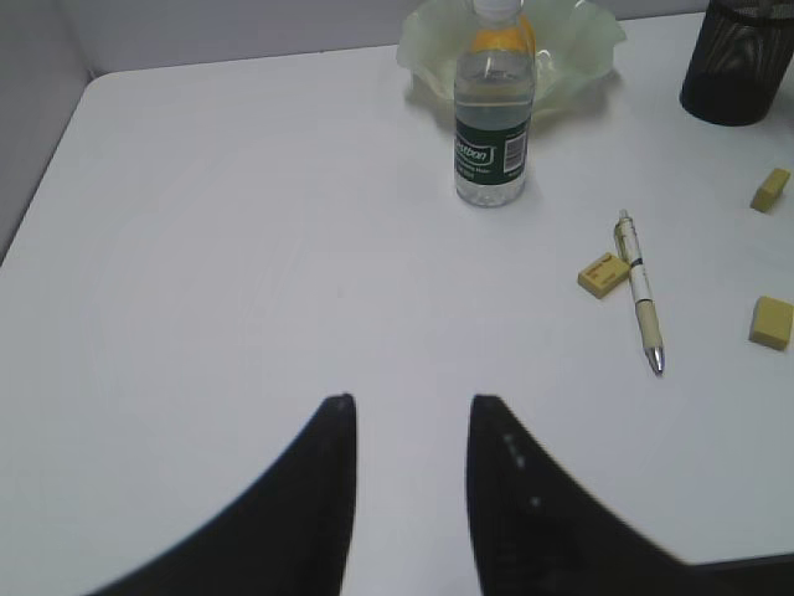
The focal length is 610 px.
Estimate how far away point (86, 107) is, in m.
0.64
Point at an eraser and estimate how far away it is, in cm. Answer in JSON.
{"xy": [599, 278], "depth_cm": 43.3}
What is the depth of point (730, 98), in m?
0.54
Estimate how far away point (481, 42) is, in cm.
43.4
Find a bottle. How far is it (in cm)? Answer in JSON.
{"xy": [494, 77], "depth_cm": 42.7}
